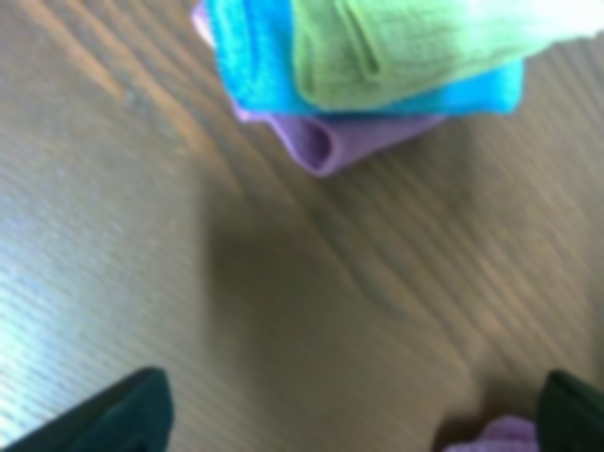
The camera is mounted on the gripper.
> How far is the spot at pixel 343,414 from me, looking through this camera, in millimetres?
228 mm
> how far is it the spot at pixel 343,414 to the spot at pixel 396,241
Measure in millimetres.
91 mm
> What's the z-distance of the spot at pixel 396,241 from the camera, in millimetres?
241 mm
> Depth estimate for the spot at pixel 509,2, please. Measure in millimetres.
164 mm
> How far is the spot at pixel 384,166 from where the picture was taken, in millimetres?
240 mm
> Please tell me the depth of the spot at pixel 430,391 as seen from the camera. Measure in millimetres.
245 mm
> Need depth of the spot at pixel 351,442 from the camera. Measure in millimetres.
229 mm
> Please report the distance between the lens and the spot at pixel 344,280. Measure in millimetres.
230 mm
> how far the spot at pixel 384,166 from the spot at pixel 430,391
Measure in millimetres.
124 mm
